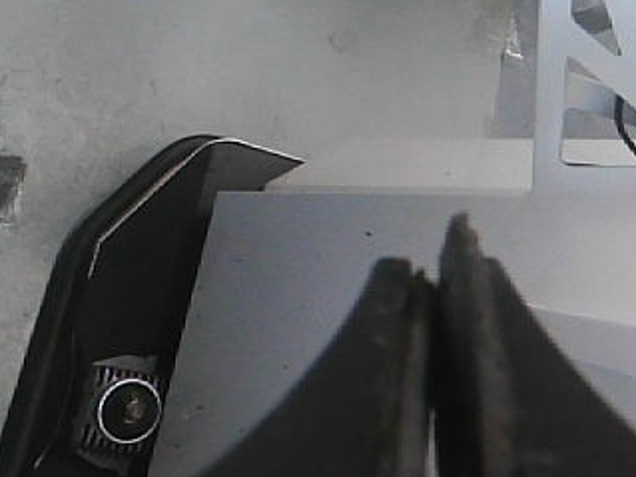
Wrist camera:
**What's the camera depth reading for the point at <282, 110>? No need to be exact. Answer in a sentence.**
Along the camera's viewing axis, the point at <282, 110> is 114 cm out.

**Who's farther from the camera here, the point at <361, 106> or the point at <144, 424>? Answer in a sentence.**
In this photo, of the point at <361, 106> and the point at <144, 424>, the more distant one is the point at <361, 106>.

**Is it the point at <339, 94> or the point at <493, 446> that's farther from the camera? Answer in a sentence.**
Seen from the camera, of the point at <339, 94> and the point at <493, 446> the further one is the point at <339, 94>.

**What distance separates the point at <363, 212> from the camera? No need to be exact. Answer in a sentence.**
From where the picture was taken, the point at <363, 212> is about 71 cm away.

